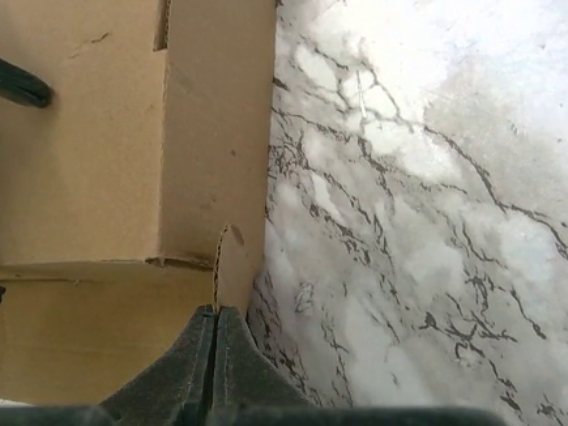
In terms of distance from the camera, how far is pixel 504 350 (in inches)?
5.97

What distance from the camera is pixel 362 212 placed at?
0.178 m

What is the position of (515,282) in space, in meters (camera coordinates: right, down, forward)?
(0.067, 0.021, 0.154)

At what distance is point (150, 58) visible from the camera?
0.488 feet

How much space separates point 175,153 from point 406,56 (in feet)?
0.289

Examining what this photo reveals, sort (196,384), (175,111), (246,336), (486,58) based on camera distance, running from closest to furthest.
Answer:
1. (196,384)
2. (246,336)
3. (175,111)
4. (486,58)

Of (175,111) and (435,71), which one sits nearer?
(175,111)

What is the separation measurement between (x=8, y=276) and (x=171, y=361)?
12.1cm

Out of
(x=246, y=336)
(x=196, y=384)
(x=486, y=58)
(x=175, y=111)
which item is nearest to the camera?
(x=196, y=384)

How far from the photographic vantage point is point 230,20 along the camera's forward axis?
17.6cm

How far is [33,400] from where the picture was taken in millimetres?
198

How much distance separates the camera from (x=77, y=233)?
0.494 ft

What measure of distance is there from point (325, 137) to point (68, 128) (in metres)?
0.088

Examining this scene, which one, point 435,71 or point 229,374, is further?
point 435,71

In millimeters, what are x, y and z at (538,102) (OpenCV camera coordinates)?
(76, -33, 161)

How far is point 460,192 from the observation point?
0.166 m

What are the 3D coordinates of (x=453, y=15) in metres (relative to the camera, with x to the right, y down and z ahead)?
(0.055, -0.065, 0.177)

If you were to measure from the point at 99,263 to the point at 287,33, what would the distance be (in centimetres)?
11.5

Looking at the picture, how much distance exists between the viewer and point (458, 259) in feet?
0.531

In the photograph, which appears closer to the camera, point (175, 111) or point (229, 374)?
point (229, 374)

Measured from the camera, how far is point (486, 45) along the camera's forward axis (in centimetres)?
17.1

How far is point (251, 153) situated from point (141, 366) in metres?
0.088
